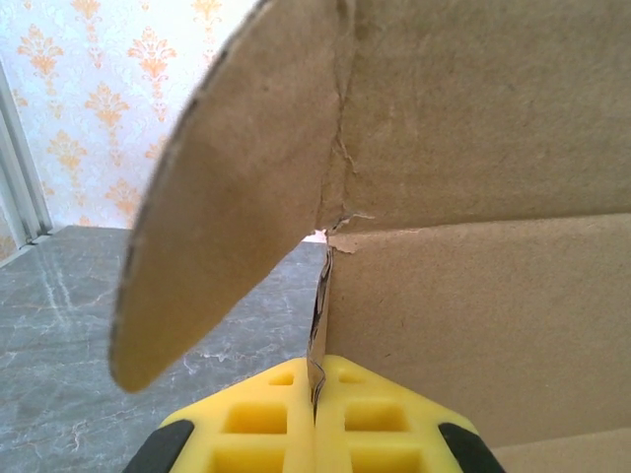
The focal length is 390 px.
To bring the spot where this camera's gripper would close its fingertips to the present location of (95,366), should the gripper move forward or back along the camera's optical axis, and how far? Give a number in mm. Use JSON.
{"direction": "forward", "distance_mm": 219}

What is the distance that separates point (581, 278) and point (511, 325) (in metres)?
0.020

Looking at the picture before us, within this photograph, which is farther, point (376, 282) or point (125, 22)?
point (125, 22)

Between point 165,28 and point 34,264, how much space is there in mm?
316

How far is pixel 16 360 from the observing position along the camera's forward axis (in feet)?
1.040

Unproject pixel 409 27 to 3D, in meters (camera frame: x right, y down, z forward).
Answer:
(0.013, -0.029, 0.052)

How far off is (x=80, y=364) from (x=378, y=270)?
324 mm

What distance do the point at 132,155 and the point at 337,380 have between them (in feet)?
1.707

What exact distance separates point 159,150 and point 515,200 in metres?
0.508

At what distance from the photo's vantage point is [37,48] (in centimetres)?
47.1

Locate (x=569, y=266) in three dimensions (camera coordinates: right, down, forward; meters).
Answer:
(0.060, 0.007, 0.089)

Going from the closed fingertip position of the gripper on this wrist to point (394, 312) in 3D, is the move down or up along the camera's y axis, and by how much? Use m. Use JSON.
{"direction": "up", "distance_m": 0.017}

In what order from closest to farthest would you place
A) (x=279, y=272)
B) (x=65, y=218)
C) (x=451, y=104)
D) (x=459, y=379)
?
1. (x=451, y=104)
2. (x=459, y=379)
3. (x=279, y=272)
4. (x=65, y=218)

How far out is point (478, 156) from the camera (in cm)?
6.8

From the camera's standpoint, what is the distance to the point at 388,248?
0.078 meters

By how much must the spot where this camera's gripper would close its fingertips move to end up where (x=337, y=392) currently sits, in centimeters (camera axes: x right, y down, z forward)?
(0.4, -0.5, -2.0)

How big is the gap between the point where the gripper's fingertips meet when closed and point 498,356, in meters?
0.051

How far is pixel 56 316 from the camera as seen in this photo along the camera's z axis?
1.203 feet

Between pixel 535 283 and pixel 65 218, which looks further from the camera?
pixel 65 218

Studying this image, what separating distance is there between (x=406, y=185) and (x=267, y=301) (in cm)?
33.8

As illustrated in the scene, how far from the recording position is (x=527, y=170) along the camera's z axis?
72 millimetres

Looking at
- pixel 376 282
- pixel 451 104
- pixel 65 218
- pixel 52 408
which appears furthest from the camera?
pixel 65 218

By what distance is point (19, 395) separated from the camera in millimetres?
286

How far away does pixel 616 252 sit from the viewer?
0.295ft

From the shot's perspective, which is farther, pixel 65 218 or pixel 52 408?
pixel 65 218

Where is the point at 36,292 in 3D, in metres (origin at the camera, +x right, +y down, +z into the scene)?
(-0.287, 0.057, 0.403)

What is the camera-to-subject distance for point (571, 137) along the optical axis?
69mm
